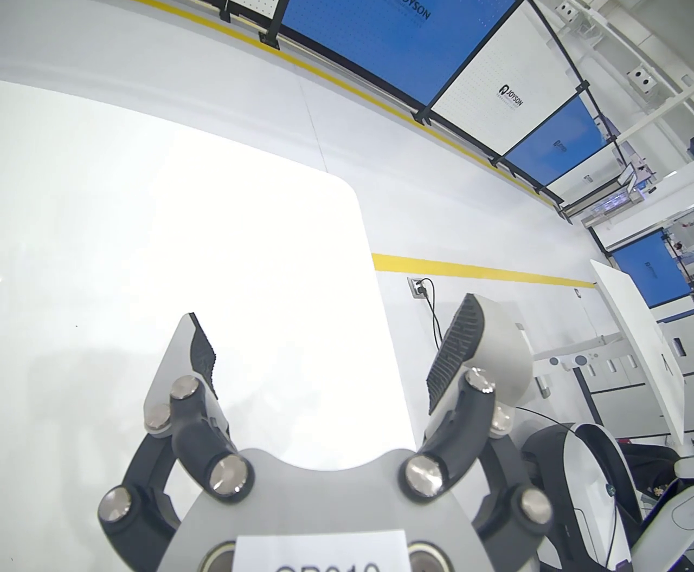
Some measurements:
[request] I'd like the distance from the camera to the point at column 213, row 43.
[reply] around 1.33 m
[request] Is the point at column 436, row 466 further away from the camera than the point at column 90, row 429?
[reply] no
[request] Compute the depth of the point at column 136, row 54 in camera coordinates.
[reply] around 1.03 m
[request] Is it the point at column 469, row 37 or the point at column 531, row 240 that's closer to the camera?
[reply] the point at column 469, row 37
